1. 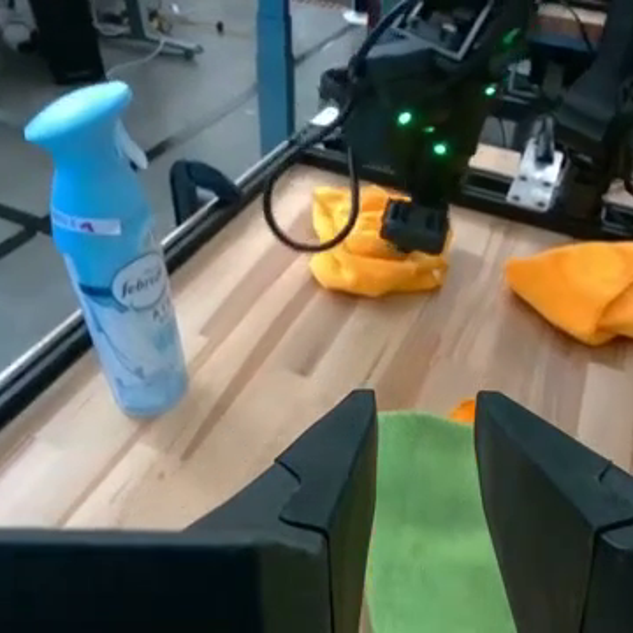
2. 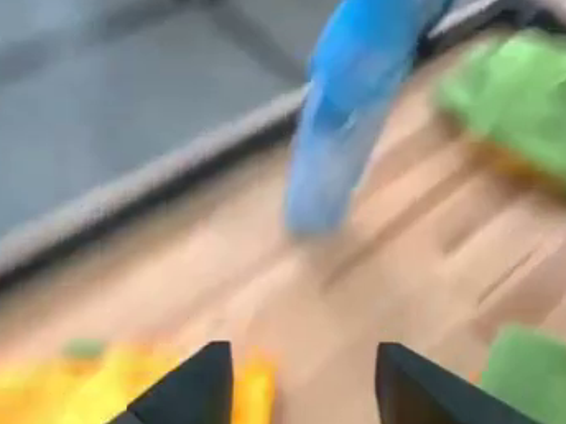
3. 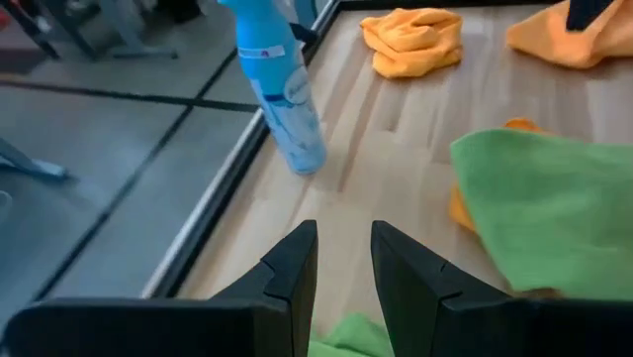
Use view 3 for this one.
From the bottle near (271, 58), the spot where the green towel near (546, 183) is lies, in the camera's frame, 25.0 cm right, 11.4 cm down and 0.5 cm back.
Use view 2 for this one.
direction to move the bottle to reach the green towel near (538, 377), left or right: right
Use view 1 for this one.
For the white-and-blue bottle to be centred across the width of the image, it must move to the right.
